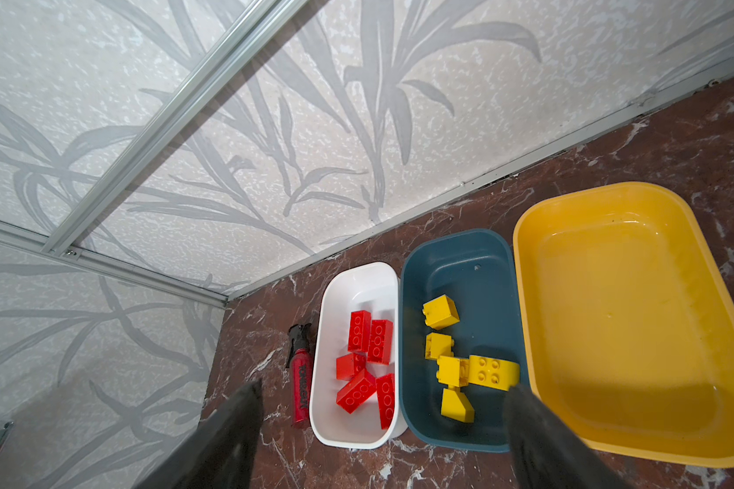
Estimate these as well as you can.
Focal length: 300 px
Query: Should a planner that only sees the right half of the picture be able to grasp the yellow tub located at (643, 365)?
Result: Yes
Query: If you counted objects on each side of the photo's vertical midline, which side's count, right or left, would include the yellow tub located at (643, 365)?
Result: Right
